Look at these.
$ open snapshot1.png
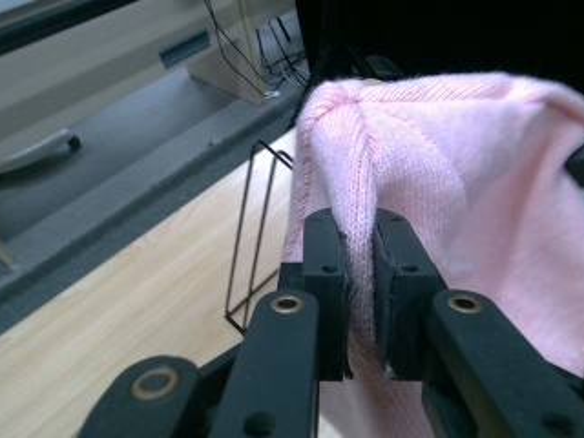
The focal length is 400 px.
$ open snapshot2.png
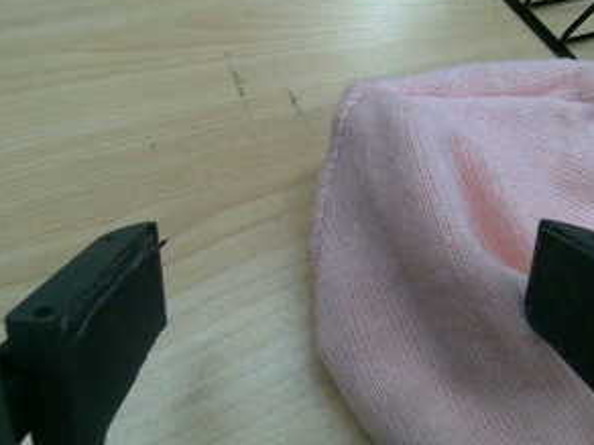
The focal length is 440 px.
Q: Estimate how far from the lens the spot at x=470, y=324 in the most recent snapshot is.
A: About 99 mm.
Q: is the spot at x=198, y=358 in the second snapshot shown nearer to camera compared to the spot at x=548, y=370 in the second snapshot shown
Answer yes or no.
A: No.
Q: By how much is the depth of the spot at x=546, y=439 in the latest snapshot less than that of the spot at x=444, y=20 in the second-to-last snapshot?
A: 1174 mm.
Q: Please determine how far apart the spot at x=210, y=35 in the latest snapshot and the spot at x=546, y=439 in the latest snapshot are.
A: About 206 mm.
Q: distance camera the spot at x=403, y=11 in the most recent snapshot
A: About 232 mm.
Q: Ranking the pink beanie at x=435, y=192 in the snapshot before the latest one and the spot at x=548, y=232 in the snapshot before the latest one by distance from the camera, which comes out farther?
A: The spot at x=548, y=232 in the snapshot before the latest one.
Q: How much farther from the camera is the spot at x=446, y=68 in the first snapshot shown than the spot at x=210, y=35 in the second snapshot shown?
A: 1177 mm.
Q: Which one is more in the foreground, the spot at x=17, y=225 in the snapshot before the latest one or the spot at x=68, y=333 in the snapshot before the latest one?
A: The spot at x=68, y=333 in the snapshot before the latest one.
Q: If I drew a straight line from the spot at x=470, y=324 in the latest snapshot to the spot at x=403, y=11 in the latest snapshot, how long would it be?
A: About 191 mm.
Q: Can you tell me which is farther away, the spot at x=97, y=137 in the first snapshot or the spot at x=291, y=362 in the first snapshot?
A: The spot at x=97, y=137 in the first snapshot.
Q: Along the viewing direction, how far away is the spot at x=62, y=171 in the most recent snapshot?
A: About 172 mm.
